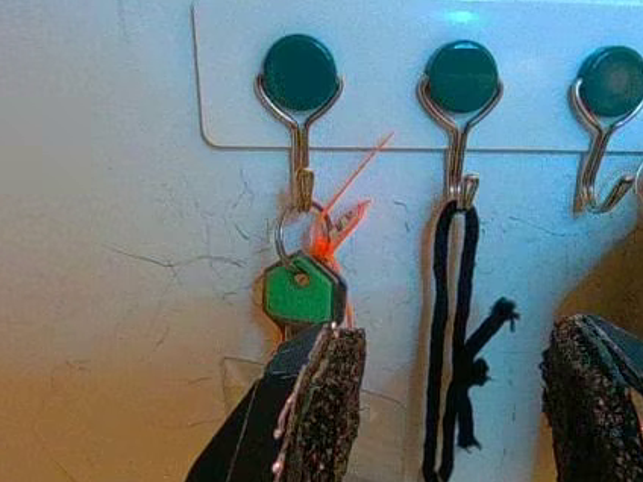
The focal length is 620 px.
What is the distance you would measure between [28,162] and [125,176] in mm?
18

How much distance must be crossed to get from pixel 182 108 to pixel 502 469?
0.12 metres

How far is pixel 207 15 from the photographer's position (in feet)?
0.39

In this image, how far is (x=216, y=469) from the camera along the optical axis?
0.247 feet

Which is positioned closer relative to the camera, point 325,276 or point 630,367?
point 630,367

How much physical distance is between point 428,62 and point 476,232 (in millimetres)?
37

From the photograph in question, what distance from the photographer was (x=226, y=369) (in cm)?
14.6

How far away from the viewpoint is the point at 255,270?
0.14m

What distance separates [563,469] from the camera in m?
0.09

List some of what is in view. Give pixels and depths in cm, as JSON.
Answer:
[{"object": "hook rack", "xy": [536, 17], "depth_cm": 12.2}, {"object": "orange strip", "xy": [323, 243], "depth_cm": 13.3}, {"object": "green-headed key", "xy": [302, 291], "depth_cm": 12.7}]

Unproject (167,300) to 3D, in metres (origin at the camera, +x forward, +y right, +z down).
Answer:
(0.141, -0.034, 0.013)

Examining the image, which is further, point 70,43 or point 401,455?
point 401,455

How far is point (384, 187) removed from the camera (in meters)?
0.13

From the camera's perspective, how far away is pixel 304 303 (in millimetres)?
127

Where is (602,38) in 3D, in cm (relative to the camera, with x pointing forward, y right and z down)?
(12.3, 5.8, -4.2)

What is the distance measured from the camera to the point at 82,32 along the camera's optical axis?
4.75 inches

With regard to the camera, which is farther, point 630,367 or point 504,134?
point 504,134
